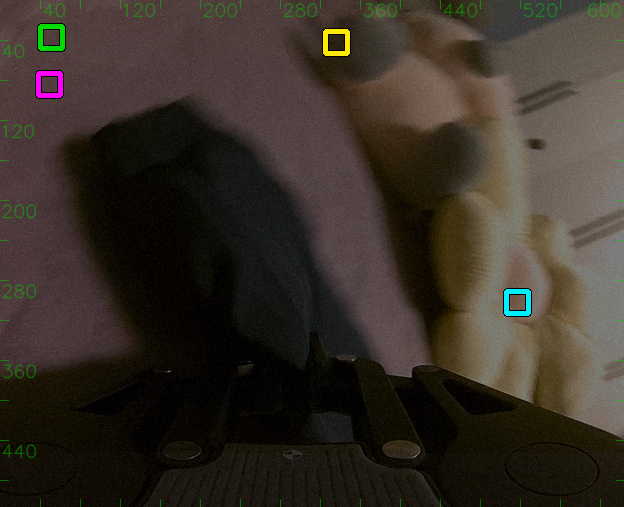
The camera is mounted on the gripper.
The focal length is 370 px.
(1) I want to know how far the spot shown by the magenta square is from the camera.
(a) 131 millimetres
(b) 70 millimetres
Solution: (a) 131 millimetres
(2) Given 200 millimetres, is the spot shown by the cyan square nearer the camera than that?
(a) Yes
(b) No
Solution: (b) No
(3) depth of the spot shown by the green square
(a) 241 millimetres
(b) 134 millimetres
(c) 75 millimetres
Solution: (b) 134 millimetres
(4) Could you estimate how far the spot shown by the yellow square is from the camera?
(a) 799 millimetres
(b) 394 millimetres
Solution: (b) 394 millimetres
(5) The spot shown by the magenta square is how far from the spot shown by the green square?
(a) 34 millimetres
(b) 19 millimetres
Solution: (a) 34 millimetres
